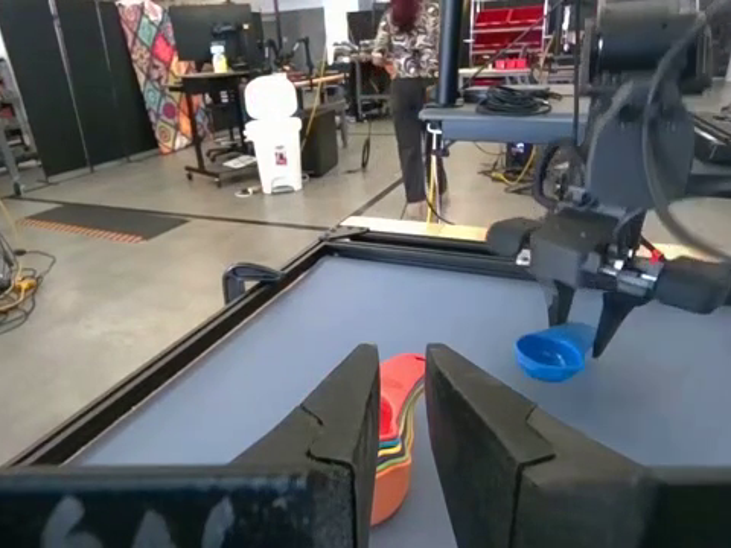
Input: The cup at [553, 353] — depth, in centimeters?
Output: about 44.5 cm
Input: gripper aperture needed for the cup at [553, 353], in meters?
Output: about 0.061 m
